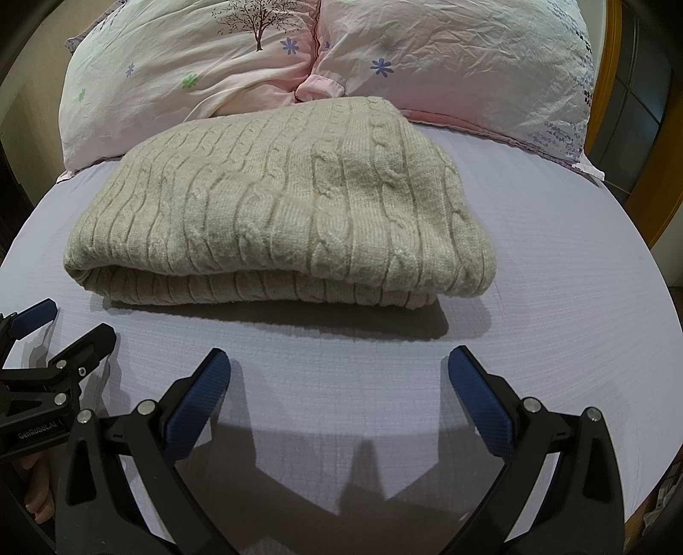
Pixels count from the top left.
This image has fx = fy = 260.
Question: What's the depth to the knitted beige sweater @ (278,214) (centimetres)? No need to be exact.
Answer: It's about 10 cm away.

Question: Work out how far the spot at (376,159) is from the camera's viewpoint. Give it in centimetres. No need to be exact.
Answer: I'd estimate 11 cm.

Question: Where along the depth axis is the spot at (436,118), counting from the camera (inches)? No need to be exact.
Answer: Close to 10 in.

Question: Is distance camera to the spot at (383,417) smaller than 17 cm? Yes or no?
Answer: yes

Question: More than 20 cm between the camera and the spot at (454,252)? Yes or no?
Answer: no

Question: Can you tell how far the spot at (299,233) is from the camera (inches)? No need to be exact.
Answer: The spot at (299,233) sits about 4 in away.

